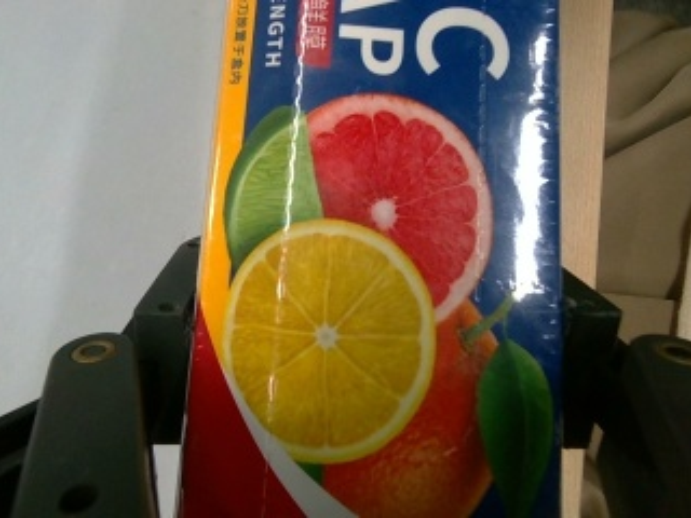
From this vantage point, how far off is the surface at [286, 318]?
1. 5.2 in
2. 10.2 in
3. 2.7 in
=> 3
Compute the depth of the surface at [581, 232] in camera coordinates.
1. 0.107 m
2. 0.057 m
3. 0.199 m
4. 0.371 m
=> 3
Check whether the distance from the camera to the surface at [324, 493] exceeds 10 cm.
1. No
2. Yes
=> 1
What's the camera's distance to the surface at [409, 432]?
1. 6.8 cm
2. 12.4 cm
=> 1
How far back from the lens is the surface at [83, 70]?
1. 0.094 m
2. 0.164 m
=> 2
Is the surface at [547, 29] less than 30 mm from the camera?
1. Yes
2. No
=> 2
